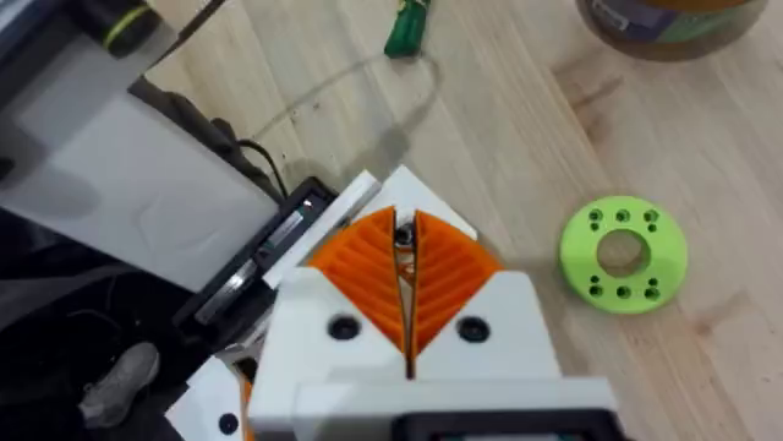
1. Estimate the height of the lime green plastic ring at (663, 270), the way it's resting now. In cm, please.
2 cm
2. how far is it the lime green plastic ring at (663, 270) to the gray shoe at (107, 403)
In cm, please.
148 cm
